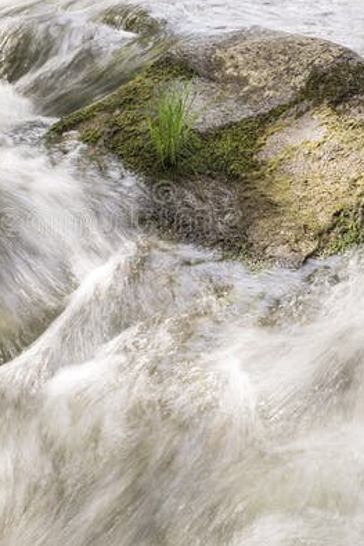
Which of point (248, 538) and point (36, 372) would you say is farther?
point (36, 372)

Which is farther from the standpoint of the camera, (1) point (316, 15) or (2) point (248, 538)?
(1) point (316, 15)

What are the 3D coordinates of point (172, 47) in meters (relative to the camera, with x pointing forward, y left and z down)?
(4.12, 0.05, -1.31)

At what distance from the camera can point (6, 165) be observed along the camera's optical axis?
3.69 m

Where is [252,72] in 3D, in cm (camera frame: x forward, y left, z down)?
(373, -36, -104)

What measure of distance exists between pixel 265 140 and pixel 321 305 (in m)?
0.96

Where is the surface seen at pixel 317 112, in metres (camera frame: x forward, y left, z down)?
(3.46, -0.64, -0.76)

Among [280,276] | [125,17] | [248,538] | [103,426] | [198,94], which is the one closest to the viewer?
[248,538]

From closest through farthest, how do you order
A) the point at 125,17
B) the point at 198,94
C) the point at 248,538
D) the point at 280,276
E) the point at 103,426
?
the point at 248,538, the point at 103,426, the point at 280,276, the point at 198,94, the point at 125,17

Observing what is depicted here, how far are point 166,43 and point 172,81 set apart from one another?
40.0 inches

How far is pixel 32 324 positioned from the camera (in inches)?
109

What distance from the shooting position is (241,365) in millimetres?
2530

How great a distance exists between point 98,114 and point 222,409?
2.05 meters

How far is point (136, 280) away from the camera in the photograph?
9.78 ft

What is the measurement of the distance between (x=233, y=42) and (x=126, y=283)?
1699 millimetres

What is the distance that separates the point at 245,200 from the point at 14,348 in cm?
124

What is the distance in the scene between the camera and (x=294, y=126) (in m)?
3.44

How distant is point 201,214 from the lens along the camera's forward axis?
3.25m

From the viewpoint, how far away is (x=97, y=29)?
5.05 metres

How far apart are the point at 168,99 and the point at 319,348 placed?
1.52 meters

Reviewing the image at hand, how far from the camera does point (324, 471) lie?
209 centimetres

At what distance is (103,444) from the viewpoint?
225 centimetres

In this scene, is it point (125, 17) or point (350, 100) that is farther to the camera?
point (125, 17)
